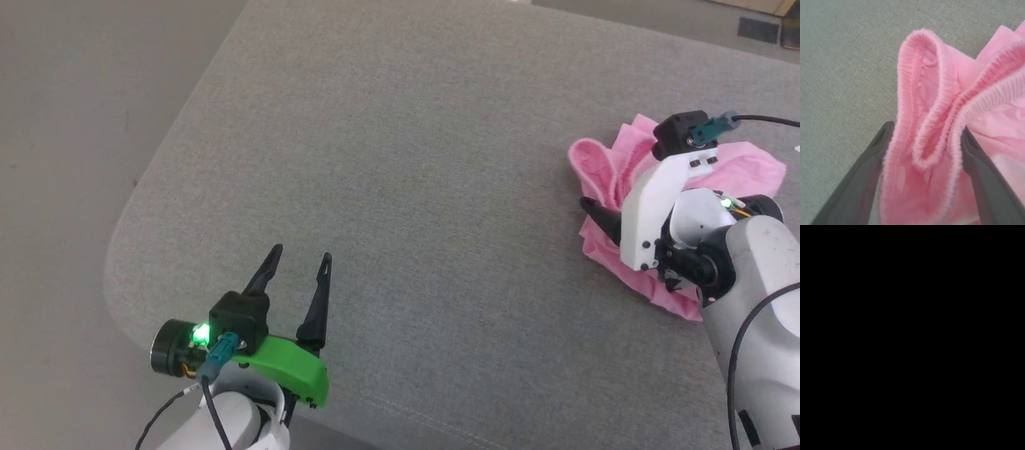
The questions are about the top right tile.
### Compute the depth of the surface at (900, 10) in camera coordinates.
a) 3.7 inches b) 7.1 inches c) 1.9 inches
b

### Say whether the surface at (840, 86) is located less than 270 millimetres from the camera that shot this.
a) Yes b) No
a

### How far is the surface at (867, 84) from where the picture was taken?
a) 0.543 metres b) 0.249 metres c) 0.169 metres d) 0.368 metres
c

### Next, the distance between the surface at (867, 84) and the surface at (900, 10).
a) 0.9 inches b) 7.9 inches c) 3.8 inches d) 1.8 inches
c

